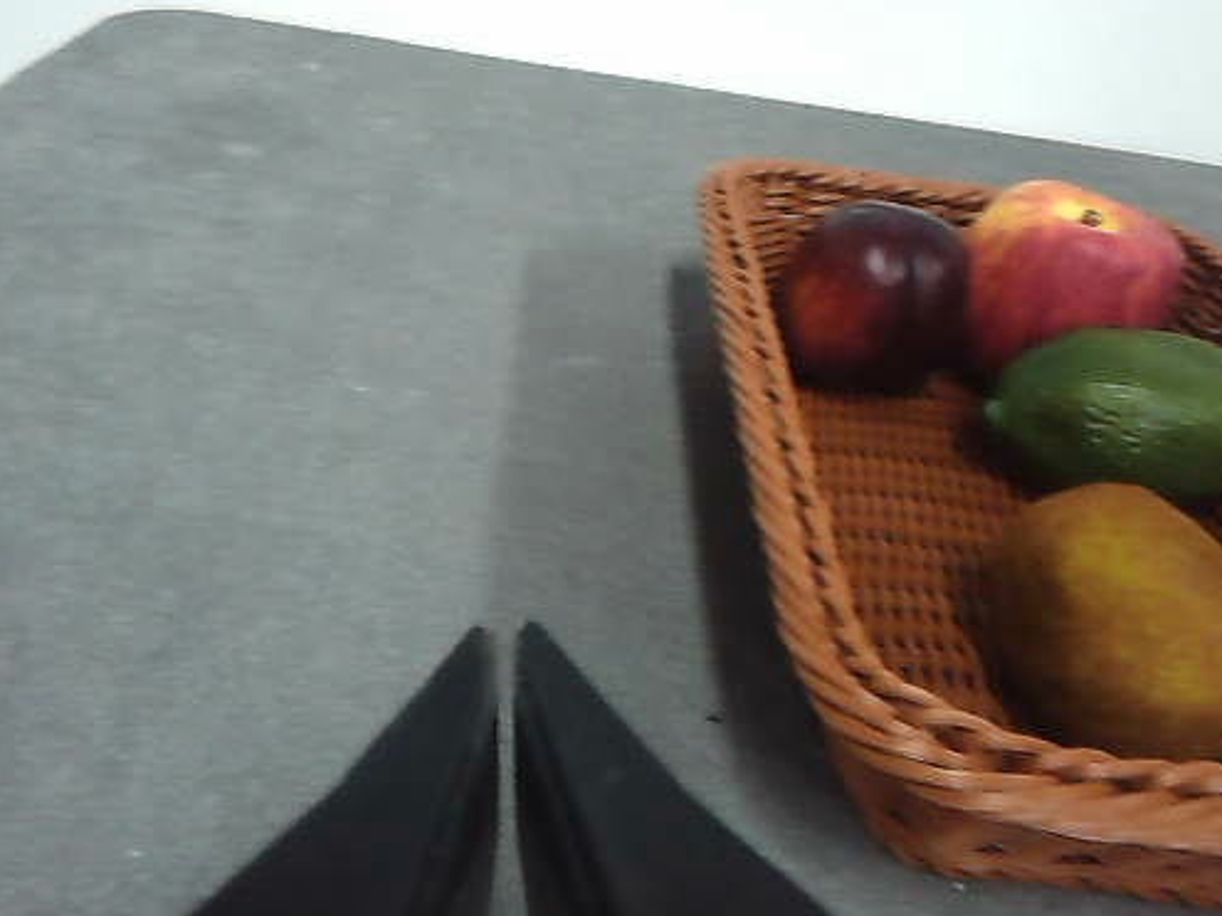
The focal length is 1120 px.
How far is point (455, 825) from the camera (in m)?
0.089
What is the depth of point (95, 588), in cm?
28.3
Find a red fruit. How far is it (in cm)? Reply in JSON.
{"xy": [1072, 265], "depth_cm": 36.3}
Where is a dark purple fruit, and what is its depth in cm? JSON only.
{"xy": [875, 295], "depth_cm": 36.4}
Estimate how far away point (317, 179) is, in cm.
51.9
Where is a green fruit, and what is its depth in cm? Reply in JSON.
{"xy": [1129, 408], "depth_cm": 32.5}
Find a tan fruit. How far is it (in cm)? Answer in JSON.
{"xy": [1136, 623], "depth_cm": 24.4}
